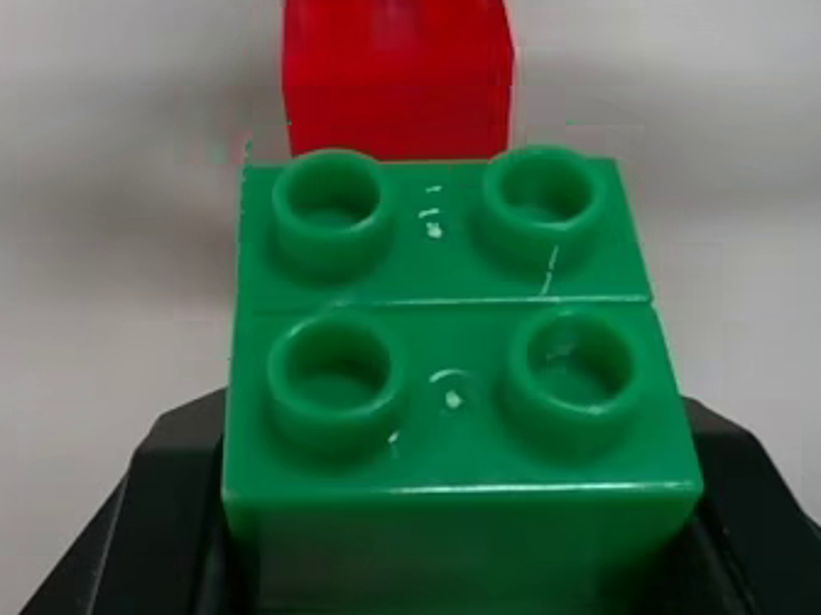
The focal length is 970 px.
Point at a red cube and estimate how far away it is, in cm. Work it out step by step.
Position in the image: (398, 60)
Edges: (283, 41), (510, 41)
Size in the image = 510 - 283 = 227 px
Actual size ~ 3.1 cm
Distance = focal length * actual size / size in the image = 970 * 3.1 / 227 = 13.2 cm
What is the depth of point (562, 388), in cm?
7.3
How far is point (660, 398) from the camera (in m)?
0.072
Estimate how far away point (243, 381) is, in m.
0.074
